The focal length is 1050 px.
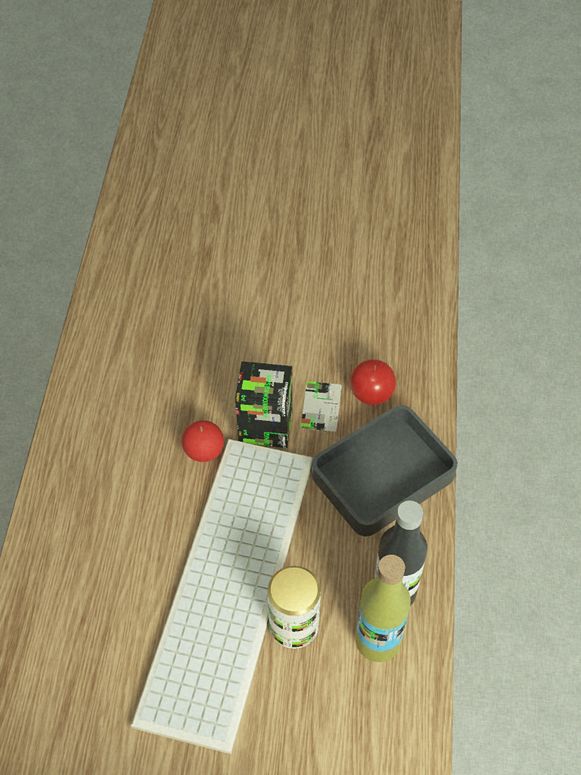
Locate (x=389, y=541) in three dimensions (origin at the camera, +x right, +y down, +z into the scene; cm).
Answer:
(12.2, 18.9, 129.5)

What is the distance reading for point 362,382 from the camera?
1.560m

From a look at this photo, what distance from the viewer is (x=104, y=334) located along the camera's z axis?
1.680 metres

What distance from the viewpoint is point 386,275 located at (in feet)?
5.736

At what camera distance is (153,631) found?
1.402m

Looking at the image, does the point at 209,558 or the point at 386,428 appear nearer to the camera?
the point at 209,558

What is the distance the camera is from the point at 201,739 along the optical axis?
1.309 meters

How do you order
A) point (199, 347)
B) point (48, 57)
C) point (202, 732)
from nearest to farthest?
point (202, 732) < point (199, 347) < point (48, 57)

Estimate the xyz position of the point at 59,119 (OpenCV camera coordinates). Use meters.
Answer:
(-0.676, -0.784, 3.083)

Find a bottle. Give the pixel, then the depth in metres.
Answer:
(383, 611), 1.254 metres

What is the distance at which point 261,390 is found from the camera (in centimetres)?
147.1

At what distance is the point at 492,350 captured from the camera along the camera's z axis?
261.1 centimetres

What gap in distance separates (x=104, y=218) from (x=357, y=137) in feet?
1.601

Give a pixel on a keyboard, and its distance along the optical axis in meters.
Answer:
(224, 599), 1.410 meters

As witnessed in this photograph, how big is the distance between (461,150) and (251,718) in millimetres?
2069

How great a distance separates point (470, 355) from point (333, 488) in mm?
1205

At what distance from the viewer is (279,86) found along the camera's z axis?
201.1 centimetres

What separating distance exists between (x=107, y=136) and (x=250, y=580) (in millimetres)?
1950

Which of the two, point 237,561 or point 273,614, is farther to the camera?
point 237,561
